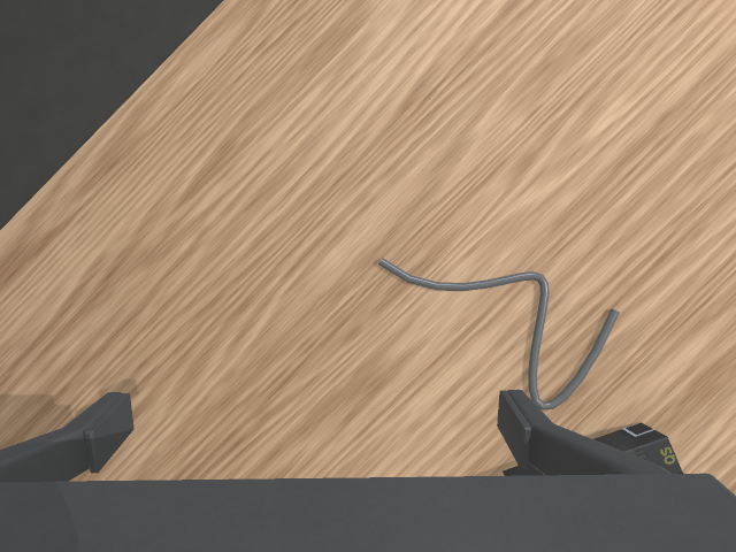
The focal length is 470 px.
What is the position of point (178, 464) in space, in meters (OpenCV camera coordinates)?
(-0.149, 0.148, 0.374)

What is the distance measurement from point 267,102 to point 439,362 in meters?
0.25

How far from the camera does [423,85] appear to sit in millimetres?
371

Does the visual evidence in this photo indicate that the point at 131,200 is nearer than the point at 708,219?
No

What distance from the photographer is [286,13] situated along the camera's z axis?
1.261 feet

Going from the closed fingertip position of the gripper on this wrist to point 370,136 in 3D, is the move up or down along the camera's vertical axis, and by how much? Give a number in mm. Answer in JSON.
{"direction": "up", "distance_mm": 146}

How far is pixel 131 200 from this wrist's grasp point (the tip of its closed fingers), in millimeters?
331

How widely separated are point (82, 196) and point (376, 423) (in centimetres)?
30.4

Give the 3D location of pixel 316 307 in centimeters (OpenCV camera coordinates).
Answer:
(-4.0, 2.5, 37.0)

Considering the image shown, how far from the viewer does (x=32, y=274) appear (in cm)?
39.4

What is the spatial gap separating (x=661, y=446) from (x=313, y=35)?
1.283ft

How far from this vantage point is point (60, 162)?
119.6 cm

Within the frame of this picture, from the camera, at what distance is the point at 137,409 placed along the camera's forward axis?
379mm

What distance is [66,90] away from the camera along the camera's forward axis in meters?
1.21

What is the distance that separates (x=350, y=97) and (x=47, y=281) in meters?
0.29

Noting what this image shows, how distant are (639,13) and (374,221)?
255 mm

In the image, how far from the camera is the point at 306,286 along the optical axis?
14.62 inches

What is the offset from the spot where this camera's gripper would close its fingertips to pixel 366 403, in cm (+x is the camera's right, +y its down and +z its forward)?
(1.2, 6.1, 23.4)

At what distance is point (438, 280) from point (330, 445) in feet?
0.50

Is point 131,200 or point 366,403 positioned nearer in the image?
point 366,403

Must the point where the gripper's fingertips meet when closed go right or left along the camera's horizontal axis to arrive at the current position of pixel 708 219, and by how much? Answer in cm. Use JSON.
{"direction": "right", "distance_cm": 26.3}

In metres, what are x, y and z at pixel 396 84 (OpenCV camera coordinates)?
(0.022, -0.151, 0.373)

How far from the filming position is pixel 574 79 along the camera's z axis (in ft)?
1.18

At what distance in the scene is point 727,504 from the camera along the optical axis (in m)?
0.06
